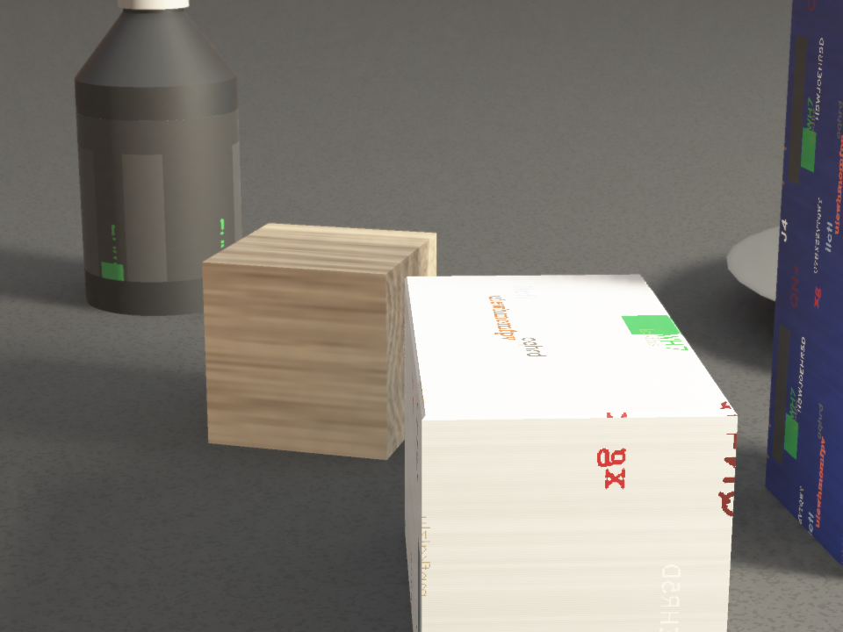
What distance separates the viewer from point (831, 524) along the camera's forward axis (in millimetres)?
480

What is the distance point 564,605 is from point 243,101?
1025mm

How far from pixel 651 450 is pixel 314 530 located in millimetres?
162

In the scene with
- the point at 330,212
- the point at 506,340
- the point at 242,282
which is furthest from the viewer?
the point at 330,212

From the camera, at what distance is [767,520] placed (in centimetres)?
50.8

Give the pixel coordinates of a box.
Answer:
[561, 460]

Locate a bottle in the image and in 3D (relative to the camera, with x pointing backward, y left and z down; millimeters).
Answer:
(155, 161), at (-713, 111, -65)

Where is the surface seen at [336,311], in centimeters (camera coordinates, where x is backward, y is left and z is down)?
(-55.0, 2.7, -0.2)

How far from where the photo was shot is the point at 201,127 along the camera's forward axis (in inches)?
28.25

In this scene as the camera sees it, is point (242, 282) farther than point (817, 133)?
Yes

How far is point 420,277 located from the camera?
0.48 meters

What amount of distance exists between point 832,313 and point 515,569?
15.0 centimetres

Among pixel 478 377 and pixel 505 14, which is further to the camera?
pixel 505 14

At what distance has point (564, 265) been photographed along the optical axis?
0.82m

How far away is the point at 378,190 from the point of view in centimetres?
100.2

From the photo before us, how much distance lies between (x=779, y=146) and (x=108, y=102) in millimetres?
577

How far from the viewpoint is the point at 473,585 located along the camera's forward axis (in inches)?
14.59

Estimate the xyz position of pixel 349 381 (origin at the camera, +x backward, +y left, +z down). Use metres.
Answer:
(-0.555, 0.024, 0.021)

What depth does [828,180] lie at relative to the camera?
0.47 metres
